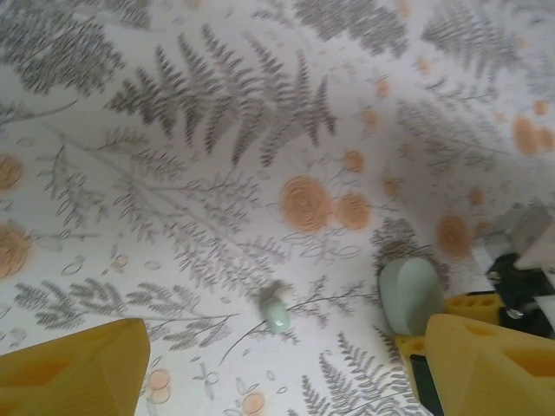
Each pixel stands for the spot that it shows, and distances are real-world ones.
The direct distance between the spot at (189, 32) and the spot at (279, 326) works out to 20.0 cm.
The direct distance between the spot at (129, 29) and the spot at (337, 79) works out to 15.4 cm.
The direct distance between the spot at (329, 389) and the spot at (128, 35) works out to 26.1 cm.
